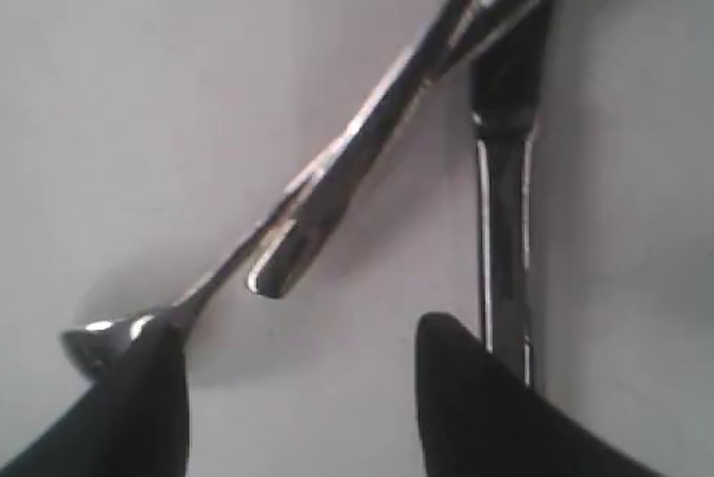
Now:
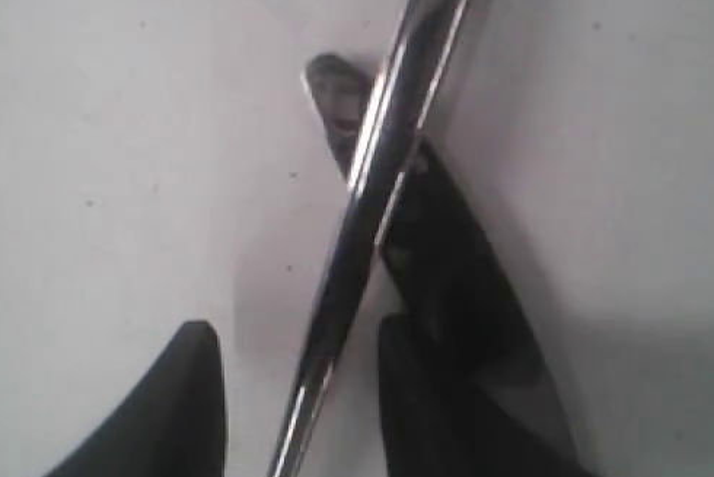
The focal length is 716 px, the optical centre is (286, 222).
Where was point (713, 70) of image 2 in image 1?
out of view
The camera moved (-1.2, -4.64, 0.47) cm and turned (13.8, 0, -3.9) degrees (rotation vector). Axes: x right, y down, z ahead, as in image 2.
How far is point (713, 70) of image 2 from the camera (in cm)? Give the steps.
Same point in image 1: out of view, so can't triangulate
Depth by eye ≈ 11.3 cm
